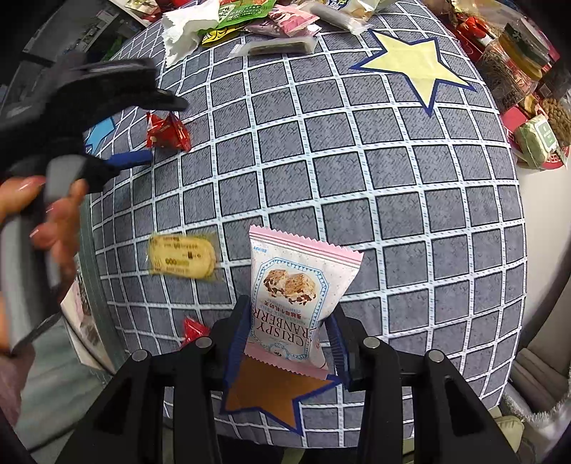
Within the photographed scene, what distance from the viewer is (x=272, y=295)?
4.11 inches

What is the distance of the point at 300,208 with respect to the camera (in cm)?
14.7

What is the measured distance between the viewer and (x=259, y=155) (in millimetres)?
151

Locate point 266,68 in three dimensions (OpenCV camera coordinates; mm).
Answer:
(-20, -152, 147)

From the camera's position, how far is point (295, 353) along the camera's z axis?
0.112 m

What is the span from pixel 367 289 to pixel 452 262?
0.220 ft

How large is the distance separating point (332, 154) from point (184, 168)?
0.404 ft

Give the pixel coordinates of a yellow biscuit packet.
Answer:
(182, 257)

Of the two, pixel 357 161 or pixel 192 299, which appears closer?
pixel 357 161

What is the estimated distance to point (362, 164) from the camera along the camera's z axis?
0.136 m

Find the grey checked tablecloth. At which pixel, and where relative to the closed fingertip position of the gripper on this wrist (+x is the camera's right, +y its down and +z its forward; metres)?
(393, 200), offset (0.068, -0.065, 0.004)

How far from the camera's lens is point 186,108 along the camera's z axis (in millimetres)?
165

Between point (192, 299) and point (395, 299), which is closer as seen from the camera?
point (395, 299)

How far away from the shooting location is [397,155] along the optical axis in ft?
0.428

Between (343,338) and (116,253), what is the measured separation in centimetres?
24.9

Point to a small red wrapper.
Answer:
(193, 330)

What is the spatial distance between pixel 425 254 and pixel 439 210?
33mm

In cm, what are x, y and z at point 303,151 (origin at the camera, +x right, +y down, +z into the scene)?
(1.0, -6.3, 14.4)

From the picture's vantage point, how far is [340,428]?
0.480 ft

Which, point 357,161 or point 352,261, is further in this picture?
point 357,161
